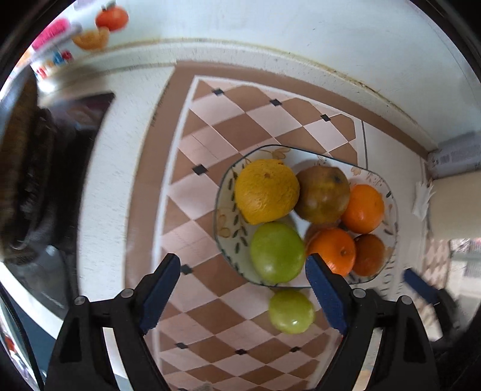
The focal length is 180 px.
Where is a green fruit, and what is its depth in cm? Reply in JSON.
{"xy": [278, 255], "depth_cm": 15.8}
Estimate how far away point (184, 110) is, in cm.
21.5
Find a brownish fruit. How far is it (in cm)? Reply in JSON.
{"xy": [323, 201], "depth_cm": 15.8}
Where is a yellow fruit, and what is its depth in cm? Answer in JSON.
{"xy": [266, 192], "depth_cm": 15.1}
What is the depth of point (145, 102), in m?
0.209
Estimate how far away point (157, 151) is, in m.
0.207
